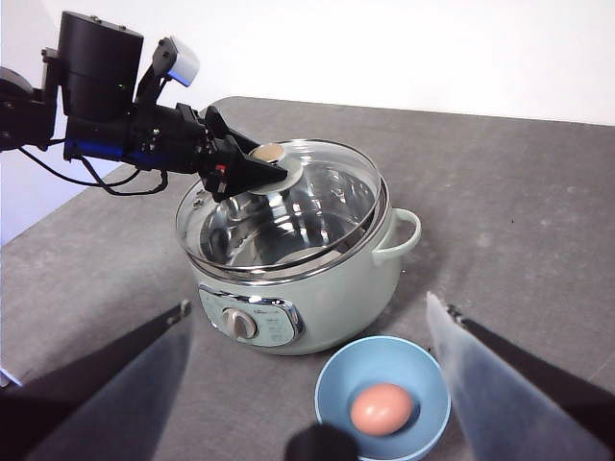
sensor-to-surface at [489, 86] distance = 0.774 metres
nearest to cam (the surface at [86, 87]|the surface at [259, 235]) = the surface at [86, 87]
the surface at [380, 129] depth from viewpoint = 0.842 metres
camera range to the surface at [214, 58] = 1.061 metres
more distant of the surface at [21, 406] / the surface at [294, 146] = the surface at [294, 146]
